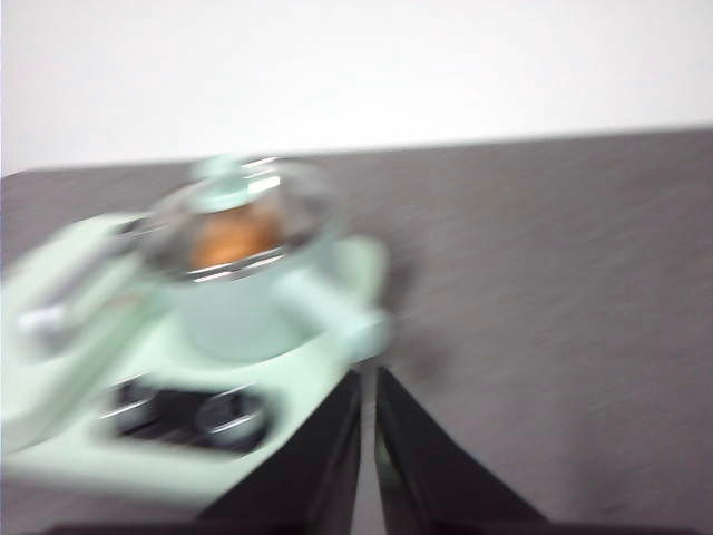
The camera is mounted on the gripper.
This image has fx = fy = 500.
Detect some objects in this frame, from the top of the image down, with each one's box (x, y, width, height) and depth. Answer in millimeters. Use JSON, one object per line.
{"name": "clear pot lid", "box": [136, 156, 198, 126], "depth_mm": 379}
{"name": "orange toy food", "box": [192, 205, 88, 64], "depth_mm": 379}
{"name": "mint green toy stove", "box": [2, 214, 386, 293], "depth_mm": 344}

